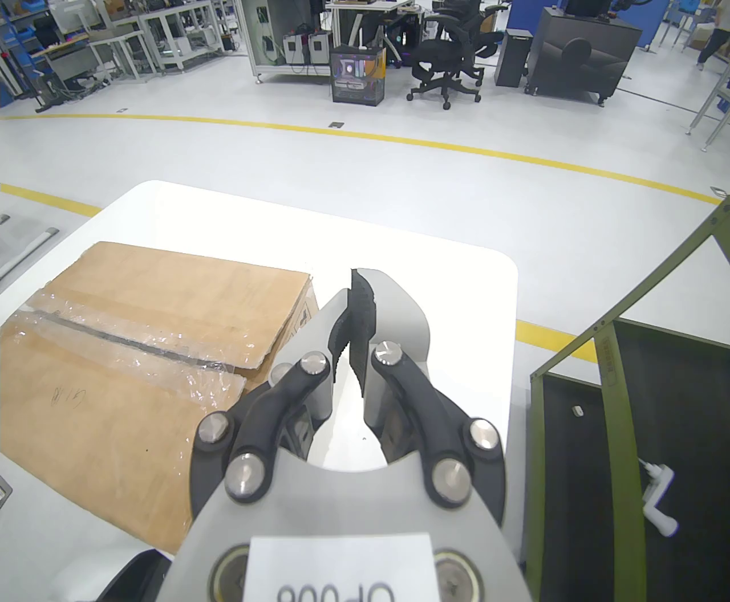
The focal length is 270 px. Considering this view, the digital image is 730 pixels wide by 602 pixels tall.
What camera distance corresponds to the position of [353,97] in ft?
8.09

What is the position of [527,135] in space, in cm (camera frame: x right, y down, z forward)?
(131.8, -119.9, 194.2)

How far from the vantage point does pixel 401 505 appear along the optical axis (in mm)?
54

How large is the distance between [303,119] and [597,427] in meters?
2.74

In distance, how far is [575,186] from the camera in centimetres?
154.8

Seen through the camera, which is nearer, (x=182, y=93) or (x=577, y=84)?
(x=577, y=84)

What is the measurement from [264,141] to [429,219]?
5.059 feet

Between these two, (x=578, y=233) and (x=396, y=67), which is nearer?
(x=578, y=233)

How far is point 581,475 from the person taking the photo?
0.66 metres

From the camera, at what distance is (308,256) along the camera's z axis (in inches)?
20.49

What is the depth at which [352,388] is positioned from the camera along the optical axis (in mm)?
369

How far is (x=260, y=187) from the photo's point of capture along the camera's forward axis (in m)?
1.76

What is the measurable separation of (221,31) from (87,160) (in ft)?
10.55

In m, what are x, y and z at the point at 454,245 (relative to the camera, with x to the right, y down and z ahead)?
(0.189, -0.091, 0.504)

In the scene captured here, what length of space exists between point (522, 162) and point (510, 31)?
180.0 centimetres

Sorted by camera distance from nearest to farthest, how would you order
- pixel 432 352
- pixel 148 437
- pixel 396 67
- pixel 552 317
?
1. pixel 148 437
2. pixel 432 352
3. pixel 552 317
4. pixel 396 67

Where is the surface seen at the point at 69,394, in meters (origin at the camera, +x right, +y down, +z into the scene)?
(-0.233, 0.082, 0.211)

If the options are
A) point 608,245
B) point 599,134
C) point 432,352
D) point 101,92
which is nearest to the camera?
point 432,352

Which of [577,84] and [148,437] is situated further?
[577,84]

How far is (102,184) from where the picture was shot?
1.97 meters

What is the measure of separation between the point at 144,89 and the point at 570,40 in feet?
16.00

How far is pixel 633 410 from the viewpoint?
0.46 m

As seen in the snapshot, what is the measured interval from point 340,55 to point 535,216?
7.087 feet
